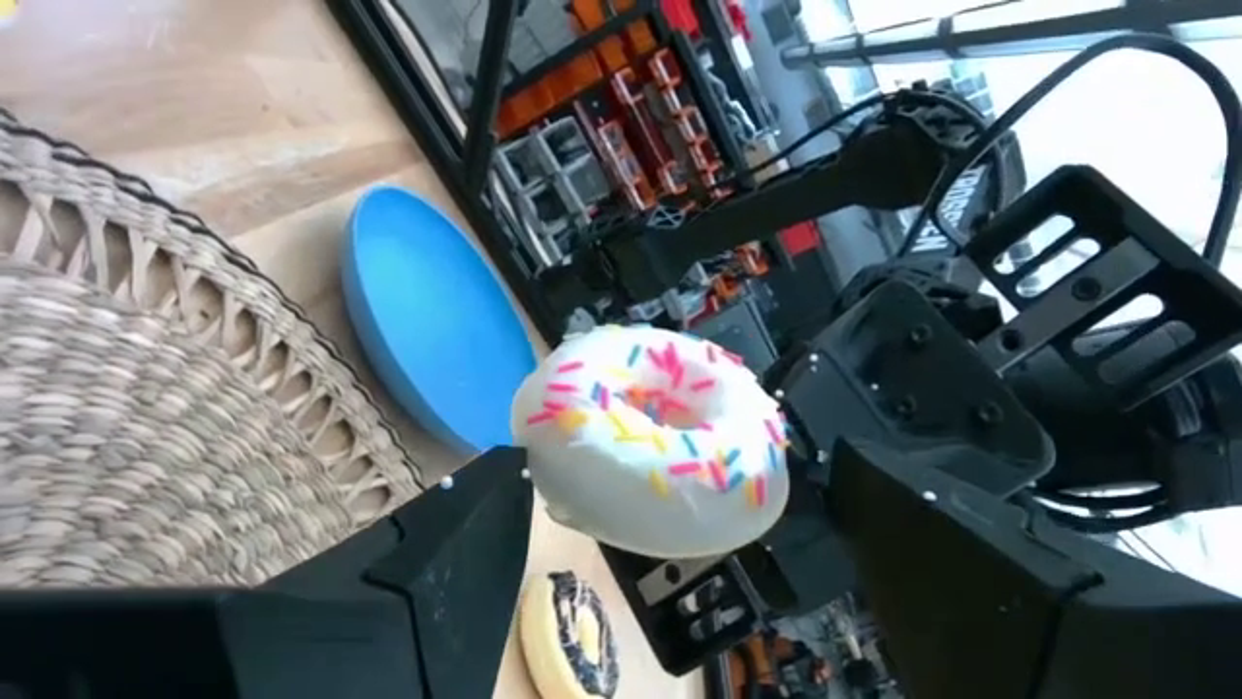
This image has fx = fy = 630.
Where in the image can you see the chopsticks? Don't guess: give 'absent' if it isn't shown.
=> absent
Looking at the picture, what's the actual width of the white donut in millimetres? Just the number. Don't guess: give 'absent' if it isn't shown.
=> 47
